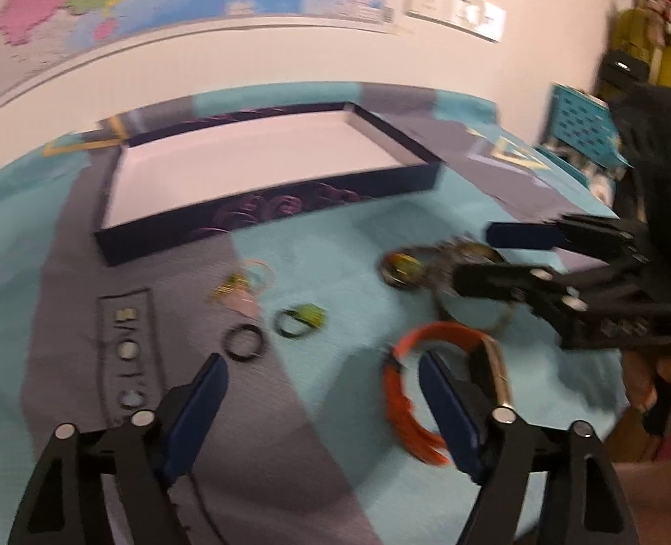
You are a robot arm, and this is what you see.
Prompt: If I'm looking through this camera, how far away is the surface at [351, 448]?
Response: About 11.9 cm.

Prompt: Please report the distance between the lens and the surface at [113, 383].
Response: About 11.9 cm.

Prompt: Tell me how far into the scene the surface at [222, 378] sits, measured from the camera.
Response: About 10.0 cm.

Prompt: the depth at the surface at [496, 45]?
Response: About 45.2 cm.

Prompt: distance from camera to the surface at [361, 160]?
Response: About 30.1 cm.

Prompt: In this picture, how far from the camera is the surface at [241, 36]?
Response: About 30.8 cm.

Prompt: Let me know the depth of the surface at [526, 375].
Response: About 14.9 cm.

